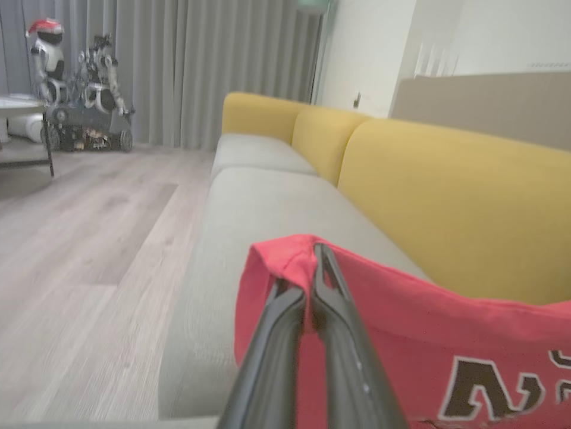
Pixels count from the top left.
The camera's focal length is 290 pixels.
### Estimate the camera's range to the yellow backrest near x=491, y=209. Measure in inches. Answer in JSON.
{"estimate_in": 22.7}

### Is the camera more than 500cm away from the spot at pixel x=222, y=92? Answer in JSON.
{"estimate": false}

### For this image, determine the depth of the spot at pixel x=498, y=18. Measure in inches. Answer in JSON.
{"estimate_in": 49.8}

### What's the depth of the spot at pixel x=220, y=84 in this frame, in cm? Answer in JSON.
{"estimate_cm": 327.2}

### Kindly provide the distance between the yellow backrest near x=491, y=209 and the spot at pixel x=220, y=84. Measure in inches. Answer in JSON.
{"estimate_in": 127.8}

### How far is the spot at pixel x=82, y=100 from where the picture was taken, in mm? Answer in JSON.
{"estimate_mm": 2754}

